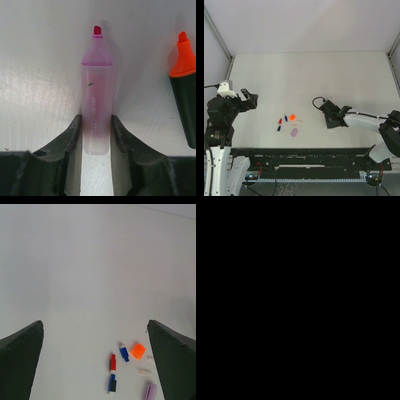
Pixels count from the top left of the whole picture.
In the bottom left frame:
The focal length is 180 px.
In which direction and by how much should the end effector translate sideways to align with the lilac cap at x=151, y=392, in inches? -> 4.8in to the right, more or less.
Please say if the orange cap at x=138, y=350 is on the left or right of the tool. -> For the orange cap at x=138, y=350, it's right.
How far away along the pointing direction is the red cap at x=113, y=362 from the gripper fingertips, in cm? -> The red cap at x=113, y=362: 6.5cm.
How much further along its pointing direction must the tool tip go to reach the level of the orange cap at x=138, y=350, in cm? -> That'd be 9.9cm.
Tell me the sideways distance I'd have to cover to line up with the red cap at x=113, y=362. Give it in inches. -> From here, 1.4in to the right.
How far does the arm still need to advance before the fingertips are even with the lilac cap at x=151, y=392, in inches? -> 0.5in more.
